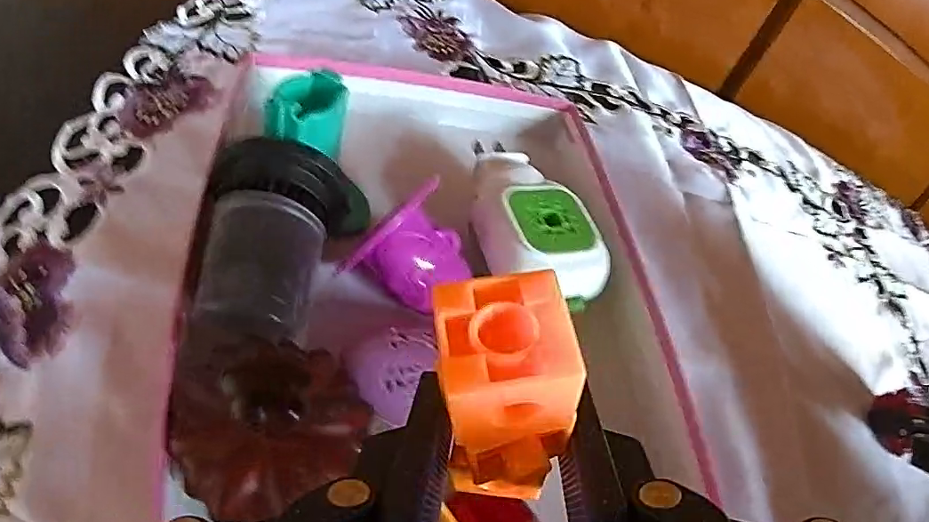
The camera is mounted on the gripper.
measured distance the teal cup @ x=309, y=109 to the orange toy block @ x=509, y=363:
167 mm.
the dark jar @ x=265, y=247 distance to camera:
171 mm.
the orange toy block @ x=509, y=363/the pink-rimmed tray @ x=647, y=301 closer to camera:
The orange toy block.
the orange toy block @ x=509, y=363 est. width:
23 mm.
